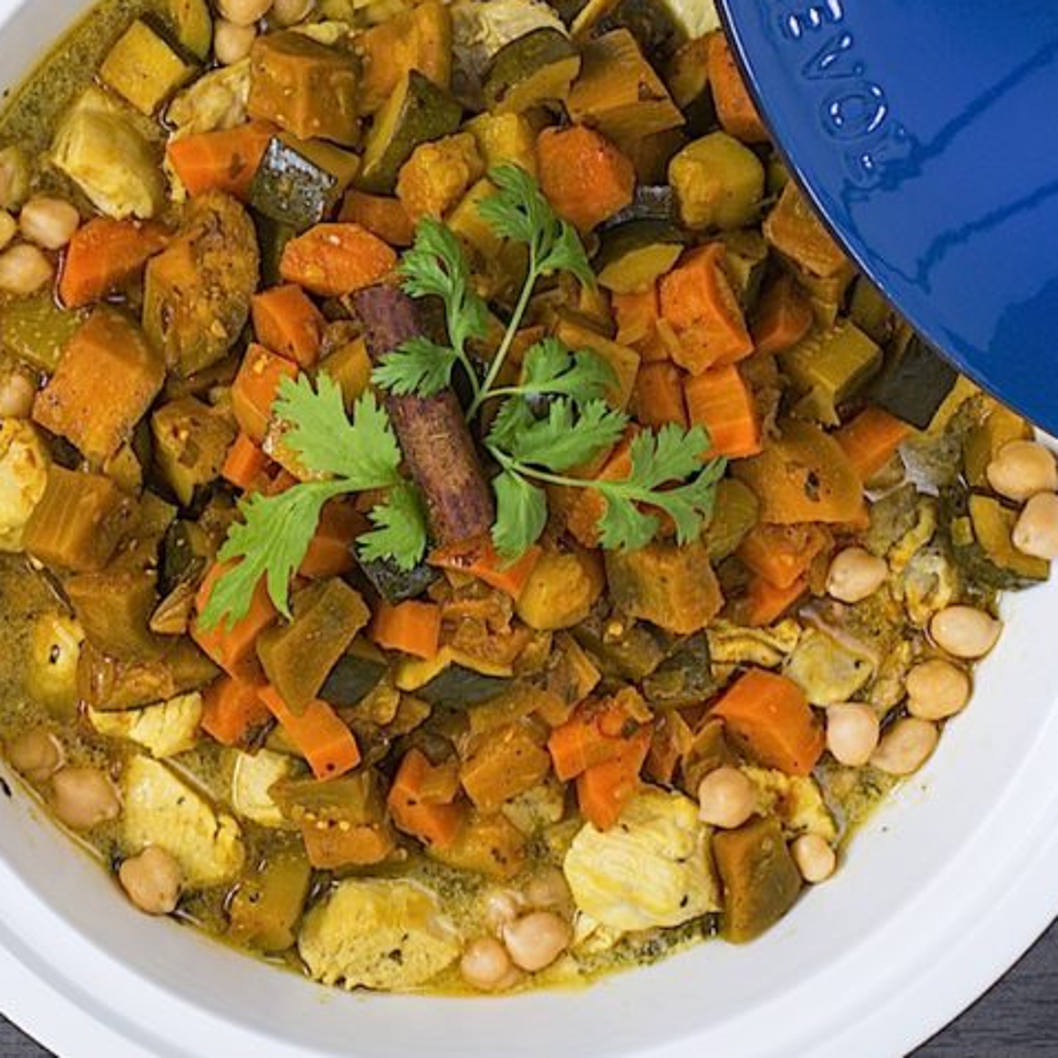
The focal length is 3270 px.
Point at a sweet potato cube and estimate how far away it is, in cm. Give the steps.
Location: (100, 385)
Edges: (78, 451), (133, 319)
Apparent size = sqrt((133 - 78)^2 + (451 - 319)^2) = 143 px
True size: about 2.9 cm
Distance from the camera = focal length * true size / apparent size = 3270 * 2.9 / 143 = 66.3 cm
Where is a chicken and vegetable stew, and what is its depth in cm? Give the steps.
Location: (445, 449)
Edges: (111, 1), (789, 906)
Apparent size = sqrt((789 - 111)^2 + (906 - 1)^2) = 1131 px
True size: about 22.9 cm
Distance from the camera = focal length * true size / apparent size = 3270 * 22.9 / 1131 = 66.2 cm
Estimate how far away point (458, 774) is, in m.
0.668
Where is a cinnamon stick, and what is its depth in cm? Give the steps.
Location: (427, 427)
Edges: (374, 286), (473, 540)
Apparent size = sqrt((473 - 374)^2 + (540 - 286)^2) = 273 px
True size: about 5.2 cm
Distance from the camera = focal length * true size / apparent size = 3270 * 5.2 / 273 = 62.3 cm
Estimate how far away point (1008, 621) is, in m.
0.679
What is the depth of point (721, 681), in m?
0.678
